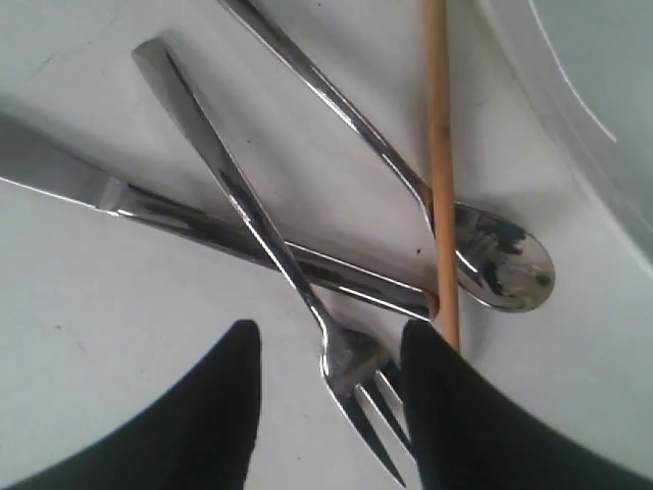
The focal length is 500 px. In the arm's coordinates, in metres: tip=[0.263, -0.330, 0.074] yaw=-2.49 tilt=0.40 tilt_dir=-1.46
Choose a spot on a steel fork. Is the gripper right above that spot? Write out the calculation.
Steel fork: at (256, 218)
Spot straight below the gripper: (301, 318)
Offset right in the picture ~ -0.014 m
Offset up in the picture ~ 0.032 m
Picture right, in the arm's axes = (cos(yaw), sin(yaw)) = (cos(-2.49), sin(-2.49)) = (-0.795, -0.606)
Picture up, in the arm's axes = (-sin(yaw), cos(yaw)) = (0.606, -0.795)
Move = offset right * picture right + offset up * picture up = -0.014 * (-0.795, -0.606) + 0.032 * (0.606, -0.795) = (0.031, -0.017) m
New position = tip + move = (0.263, -0.330) + (0.031, -0.017) = (0.294, -0.347) m
Length of the move = sqrt(0.031**2 + (-0.017)**2) = 0.035 m
Lined up (within 0.02 m)? 0.035 >= 0.02, so no
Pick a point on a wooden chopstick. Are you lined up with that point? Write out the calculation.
Wooden chopstick: at (439, 153)
Spot straight below the gripper: (301, 318)
Offset right in the picture ~ 0.043 m
Offset up in the picture ~ 0.053 m
Picture right, in the arm's axes = (cos(yaw), sin(yaw)) = (cos(-2.49), sin(-2.49)) = (-0.795, -0.606)
Picture up, in the arm's axes = (-sin(yaw), cos(yaw)) = (0.606, -0.795)
Move = offset right * picture right + offset up * picture up = 0.043 * (-0.795, -0.606) + 0.053 * (0.606, -0.795) = (-0.002, -0.068) m
New position = tip + move = (0.263, -0.330) + (-0.002, -0.068) = (0.261, -0.398) m
Length of the move = sqrt((-0.002)**2 + (-0.068)**2) = 0.068 m
Lined up (within 0.02 m)? 0.068 >= 0.02, so no
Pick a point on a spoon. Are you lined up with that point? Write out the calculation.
Spoon: at (505, 267)
Spot straight below the gripper: (301, 318)
Offset right in the picture ~ 0.059 m
Offset up in the picture ~ 0.018 m
Picture right, in the arm's axes = (cos(yaw), sin(yaw)) = (cos(-2.49), sin(-2.49)) = (-0.795, -0.606)
Picture up, in the arm's axes = (-sin(yaw), cos(yaw)) = (0.606, -0.795)
Move = offset right * picture right + offset up * picture up = 0.059 * (-0.795, -0.606) + 0.018 * (0.606, -0.795) = (-0.036, -0.050) m
New position = tip + move = (0.263, -0.330) + (-0.036, -0.050) = (0.227, -0.380) m
Length of the move = sqrt((-0.036)**2 + (-0.050)**2) = 0.062 m
Lined up (within 0.02 m)? 0.062 >= 0.02, so no
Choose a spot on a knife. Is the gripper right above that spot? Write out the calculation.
Knife: at (61, 174)
Spot straight below the gripper: (301, 318)
Offset right in the picture ~ -0.071 m
Offset up in the picture ~ 0.045 m
Picture right, in the arm's axes = (cos(yaw), sin(yaw)) = (cos(-2.49), sin(-2.49)) = (-0.795, -0.606)
Picture up, in the arm's axes = (-sin(yaw), cos(yaw)) = (0.606, -0.795)
Move = offset right * picture right + offset up * picture up = -0.071 * (-0.795, -0.606) + 0.045 * (0.606, -0.795) = (0.084, 0.007) m
New position = tip + move = (0.263, -0.330) + (0.084, 0.007) = (0.347, -0.323) m
Length of the move = sqrt(0.084**2 + 0.007**2) = 0.084 m
Lined up (within 0.02 m)? 0.084 >= 0.02, so no
